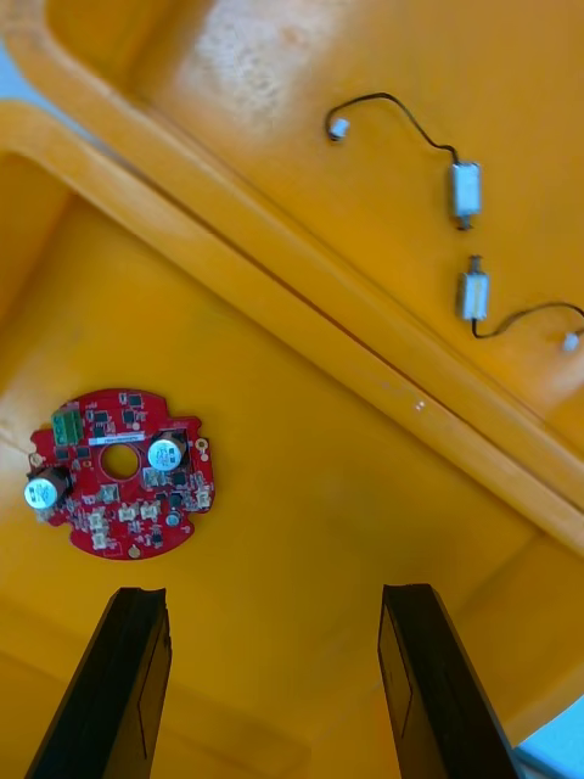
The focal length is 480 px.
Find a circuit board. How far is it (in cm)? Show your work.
Pixel: (121, 488)
Opposite edges: (31, 463), (214, 485)
Span in pixels = √((214 - 31)² + (485 - 463)²) = 184 px
True span ≈ 9.3 cm
Depth = focal length · true span / span in pixels = 480 · 9.3 / 184 = 24.3 cm
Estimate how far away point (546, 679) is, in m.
0.23
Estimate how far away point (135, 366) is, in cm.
23.3
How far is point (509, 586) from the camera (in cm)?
27.3
